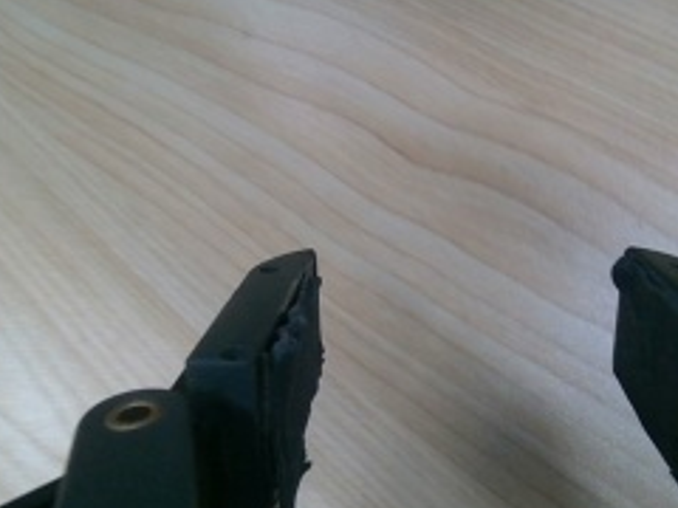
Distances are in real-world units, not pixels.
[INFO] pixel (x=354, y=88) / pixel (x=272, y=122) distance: 2.5 cm
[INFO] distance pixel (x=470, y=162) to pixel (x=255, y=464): 10.8 cm
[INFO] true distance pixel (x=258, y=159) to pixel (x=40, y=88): 7.7 cm
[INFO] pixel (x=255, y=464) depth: 7.2 cm
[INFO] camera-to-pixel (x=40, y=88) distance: 19.9 cm
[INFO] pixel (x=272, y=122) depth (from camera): 17.6 cm
